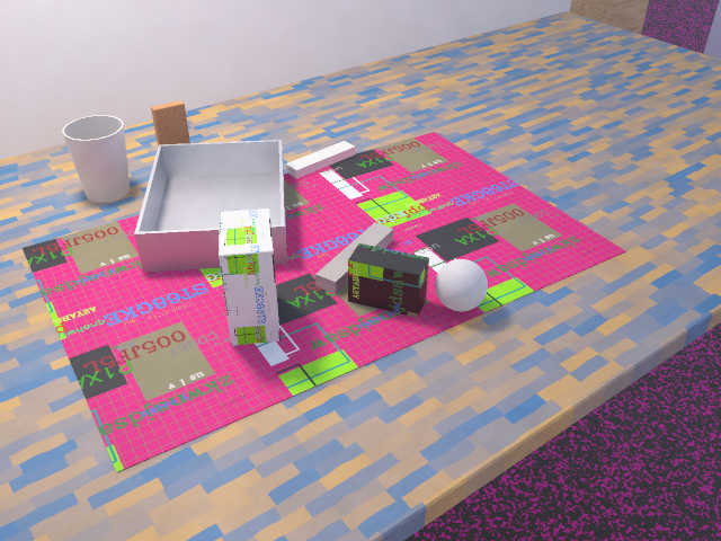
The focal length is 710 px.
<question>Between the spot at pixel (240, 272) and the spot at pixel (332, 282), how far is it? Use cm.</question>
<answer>14.3</answer>
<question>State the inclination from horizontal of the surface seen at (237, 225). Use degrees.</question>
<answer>0</answer>
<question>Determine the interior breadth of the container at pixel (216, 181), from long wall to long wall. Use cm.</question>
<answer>16.1</answer>
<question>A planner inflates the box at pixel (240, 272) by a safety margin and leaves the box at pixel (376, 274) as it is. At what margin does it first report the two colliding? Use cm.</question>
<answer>7.9</answer>
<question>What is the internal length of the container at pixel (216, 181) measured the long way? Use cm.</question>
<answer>21.7</answer>
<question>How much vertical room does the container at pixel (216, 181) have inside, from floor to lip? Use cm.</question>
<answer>4.9</answer>
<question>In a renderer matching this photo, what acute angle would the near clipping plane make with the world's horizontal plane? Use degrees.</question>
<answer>54</answer>
